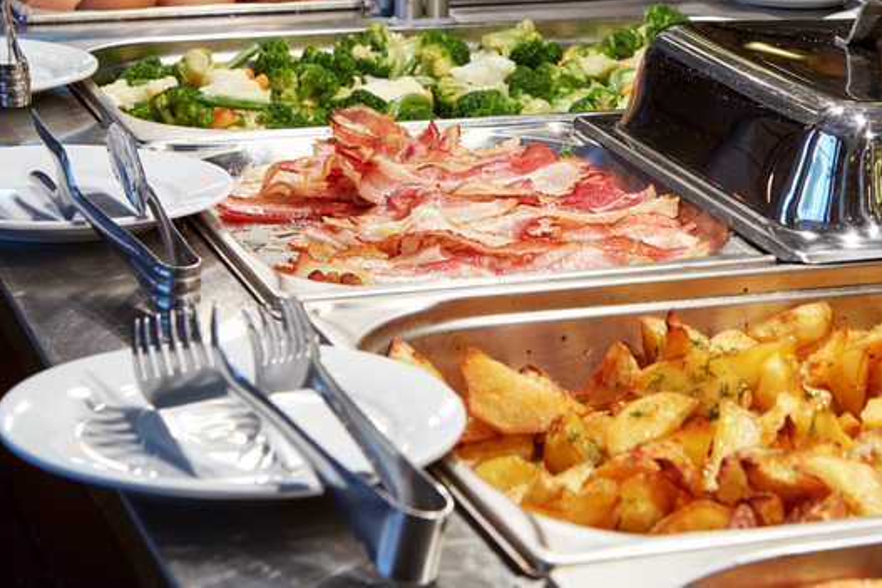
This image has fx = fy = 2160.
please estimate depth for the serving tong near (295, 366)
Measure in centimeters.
94.9 cm

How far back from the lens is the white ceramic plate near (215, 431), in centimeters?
94.7 cm

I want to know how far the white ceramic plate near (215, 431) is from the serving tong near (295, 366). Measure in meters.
0.045 m

